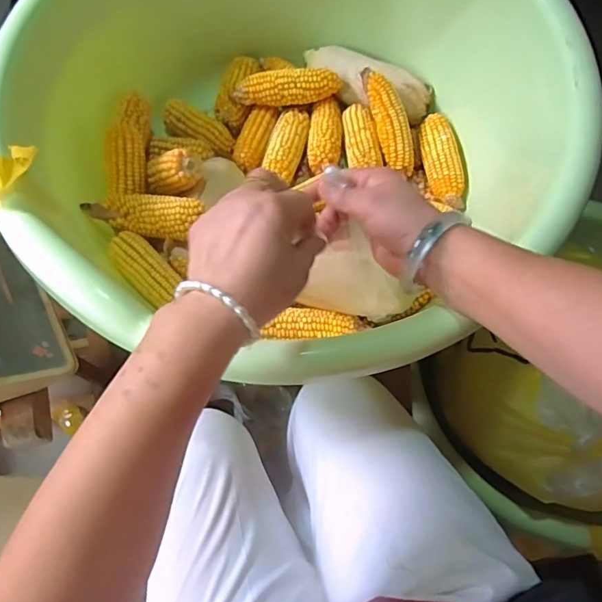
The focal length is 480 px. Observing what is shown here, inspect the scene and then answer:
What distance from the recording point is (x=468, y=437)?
0.72 metres

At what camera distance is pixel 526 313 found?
0.32 meters

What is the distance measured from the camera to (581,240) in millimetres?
897

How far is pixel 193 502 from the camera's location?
429 mm

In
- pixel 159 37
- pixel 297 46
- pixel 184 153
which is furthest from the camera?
pixel 297 46

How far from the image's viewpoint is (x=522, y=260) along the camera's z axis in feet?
1.09

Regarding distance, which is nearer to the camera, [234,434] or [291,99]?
[234,434]

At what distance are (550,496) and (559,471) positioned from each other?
40 mm

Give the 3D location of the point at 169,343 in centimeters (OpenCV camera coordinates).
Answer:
(-7.3, 2.4, 26.5)

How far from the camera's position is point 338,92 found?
2.186ft

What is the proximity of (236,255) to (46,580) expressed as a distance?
0.19m

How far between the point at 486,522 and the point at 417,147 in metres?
0.47

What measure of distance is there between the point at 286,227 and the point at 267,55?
51.3 cm

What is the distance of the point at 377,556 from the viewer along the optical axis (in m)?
0.40

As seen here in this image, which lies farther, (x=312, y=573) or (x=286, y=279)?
(x=312, y=573)

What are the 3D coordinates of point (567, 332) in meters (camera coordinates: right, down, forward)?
(0.165, 0.021, 0.304)

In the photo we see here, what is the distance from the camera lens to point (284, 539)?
46.0 centimetres

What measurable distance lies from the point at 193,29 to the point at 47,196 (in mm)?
331

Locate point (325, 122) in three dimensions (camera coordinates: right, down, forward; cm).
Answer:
(3.1, -23.5, 66.3)

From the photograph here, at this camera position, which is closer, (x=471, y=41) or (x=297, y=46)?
(x=471, y=41)

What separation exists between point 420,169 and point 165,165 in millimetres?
337

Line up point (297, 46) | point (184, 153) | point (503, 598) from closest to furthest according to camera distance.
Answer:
point (503, 598) → point (184, 153) → point (297, 46)

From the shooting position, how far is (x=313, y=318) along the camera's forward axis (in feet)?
1.67
